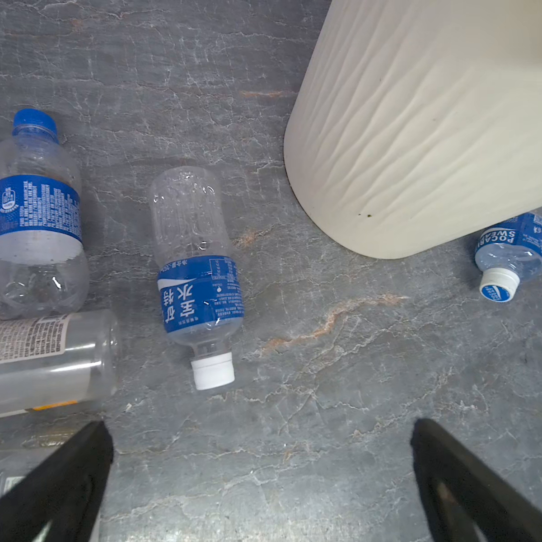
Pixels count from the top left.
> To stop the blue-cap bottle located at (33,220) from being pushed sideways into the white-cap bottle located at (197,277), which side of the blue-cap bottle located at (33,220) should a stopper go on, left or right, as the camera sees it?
Right
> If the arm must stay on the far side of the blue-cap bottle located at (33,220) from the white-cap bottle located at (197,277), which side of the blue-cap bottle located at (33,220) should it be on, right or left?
Left
